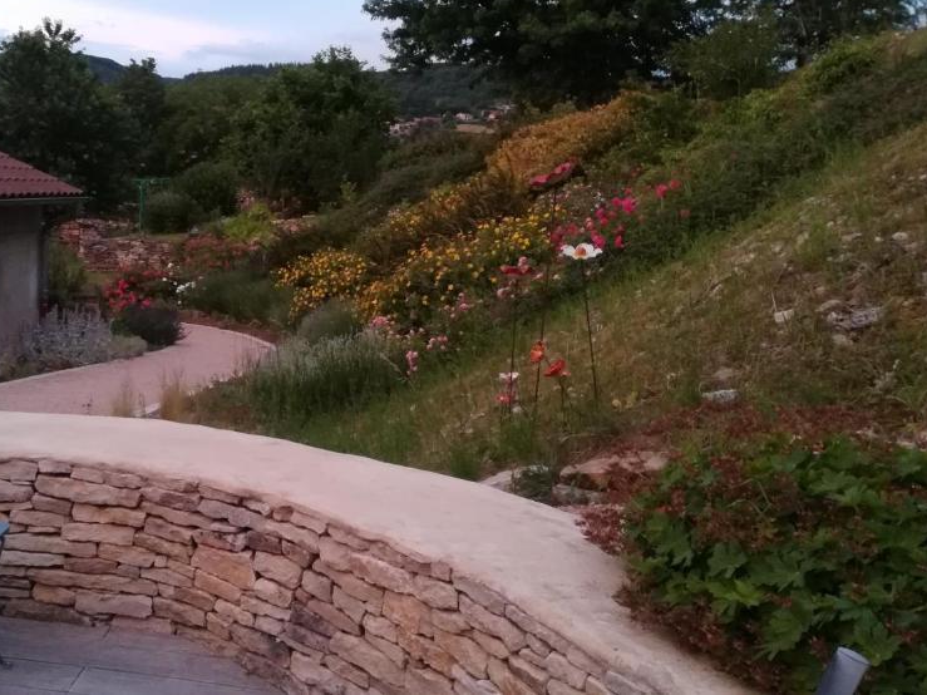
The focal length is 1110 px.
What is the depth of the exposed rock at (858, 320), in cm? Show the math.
Edges: (828, 323), (883, 313)
Actual span ≈ 28.2 cm
Span in pixels = √((883 - 828)² + (323 - 313)²) = 56 px
Depth = focal length × actual span / span in pixels = 1110 × 28.2 / 56 = 559.0 cm
